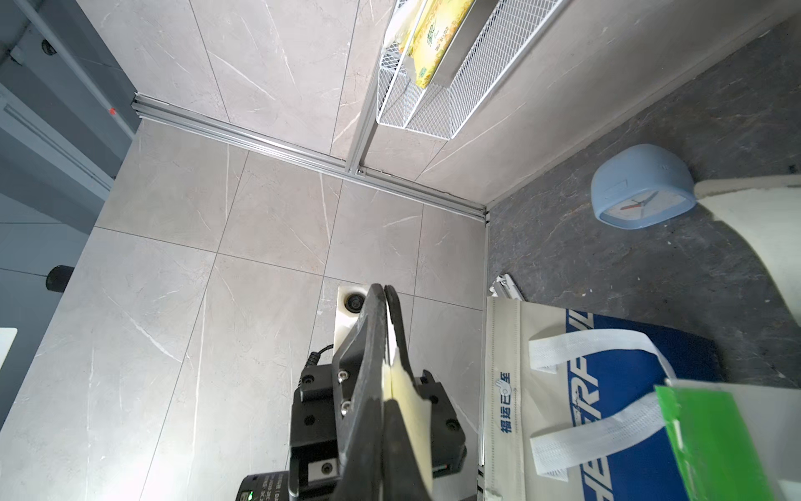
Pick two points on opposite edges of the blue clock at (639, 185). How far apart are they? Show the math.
Real size ≈ 10.6 cm
Edges: (626, 149), (654, 224)
Size in pixels = √((654 − 626)² + (224 − 149)²) = 80 px
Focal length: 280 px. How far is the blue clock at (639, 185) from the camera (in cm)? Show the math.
Distance from the camera = focal length × real size ÷ size in pixels = 280 × 10.6 ÷ 80 = 37.1 cm
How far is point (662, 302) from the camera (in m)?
0.377
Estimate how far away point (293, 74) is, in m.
0.534
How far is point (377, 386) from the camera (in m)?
0.124
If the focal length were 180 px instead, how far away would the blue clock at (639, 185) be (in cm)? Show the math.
Distance from the camera = focal length × real size ÷ size in pixels = 180 × 10.6 ÷ 80 = 23.9 cm
